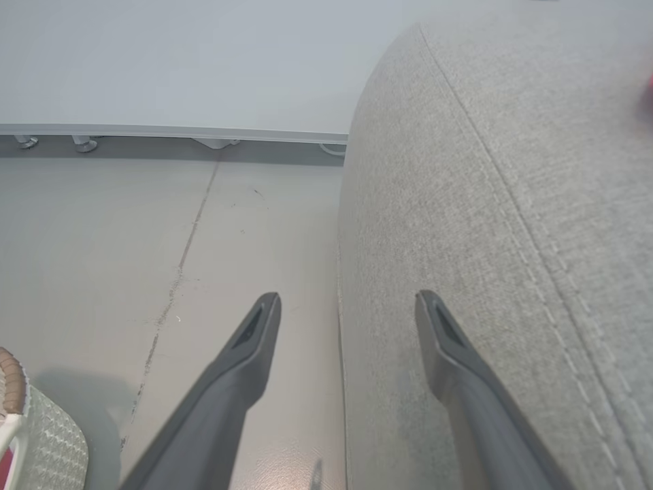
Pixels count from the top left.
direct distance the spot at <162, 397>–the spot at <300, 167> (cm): 47.8
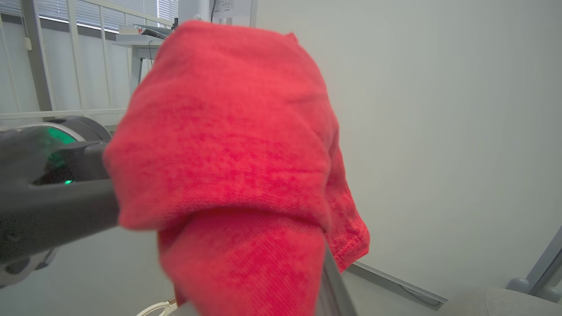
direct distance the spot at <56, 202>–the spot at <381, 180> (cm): 71.4
